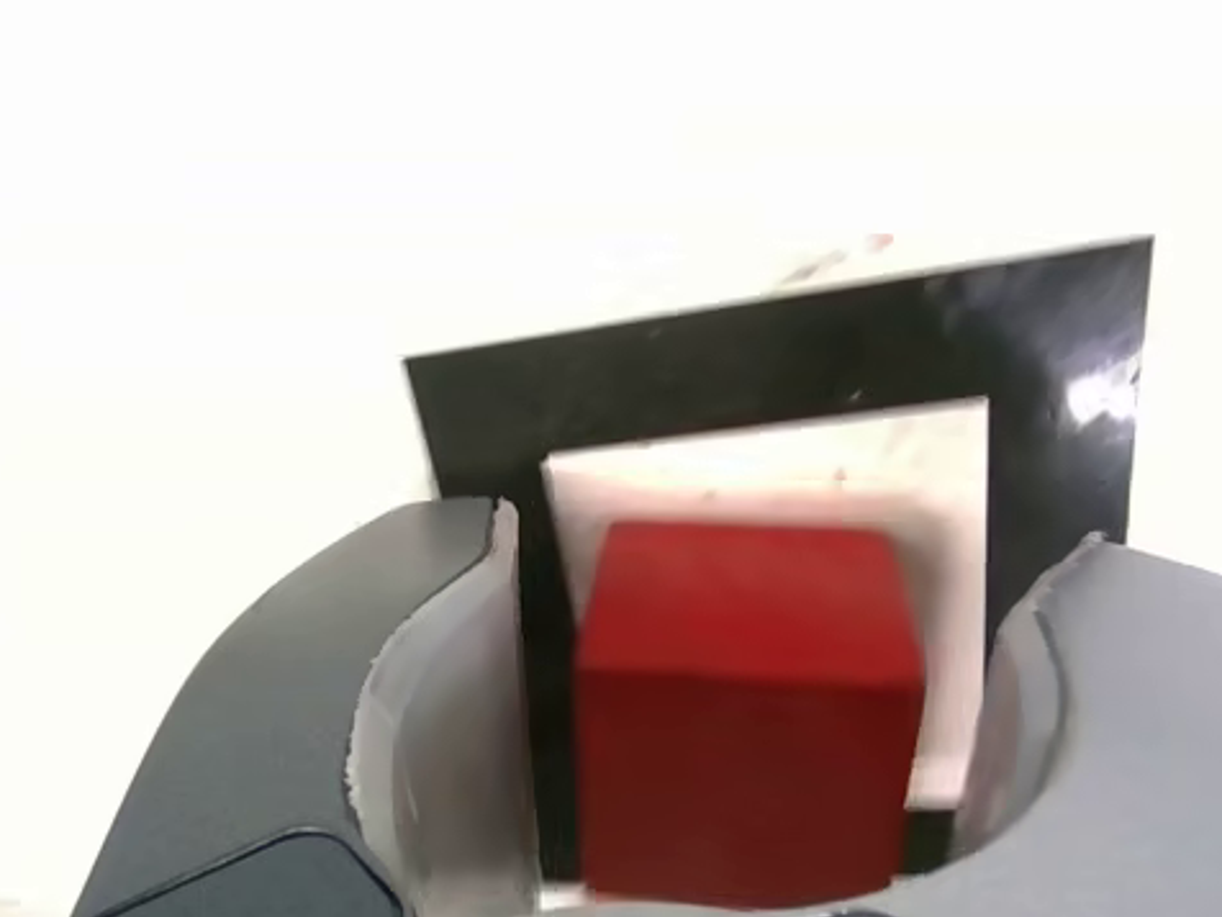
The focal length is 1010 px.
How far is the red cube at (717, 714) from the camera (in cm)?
11.6
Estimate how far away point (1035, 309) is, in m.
0.127
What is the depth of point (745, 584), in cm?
13.3
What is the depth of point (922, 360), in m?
0.132
